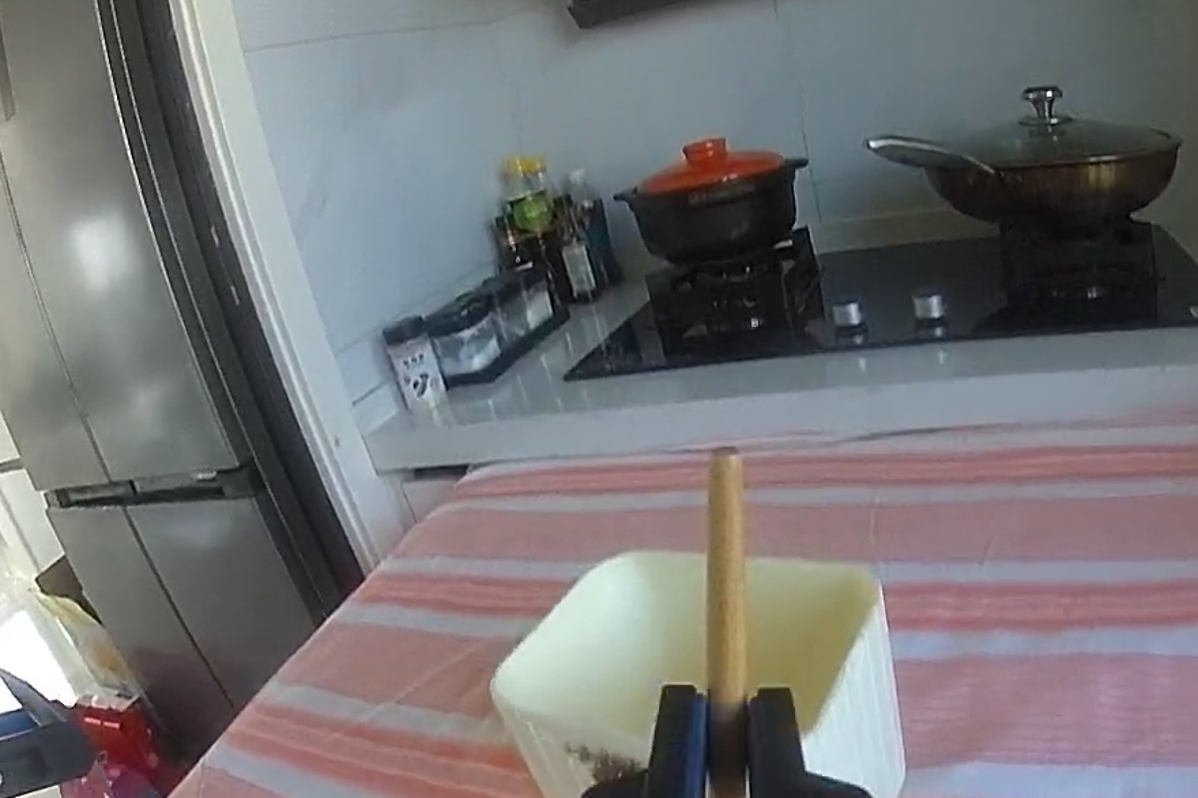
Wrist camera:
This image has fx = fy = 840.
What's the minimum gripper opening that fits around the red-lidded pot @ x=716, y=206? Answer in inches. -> Around 8.1 in, I'd say.
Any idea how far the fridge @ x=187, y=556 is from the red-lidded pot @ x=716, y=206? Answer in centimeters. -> Close to 98.1 cm.
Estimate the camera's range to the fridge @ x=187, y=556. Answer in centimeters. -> 114.7 cm from the camera.
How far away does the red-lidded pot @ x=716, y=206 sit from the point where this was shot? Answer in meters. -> It's roughly 0.964 m from the lens.
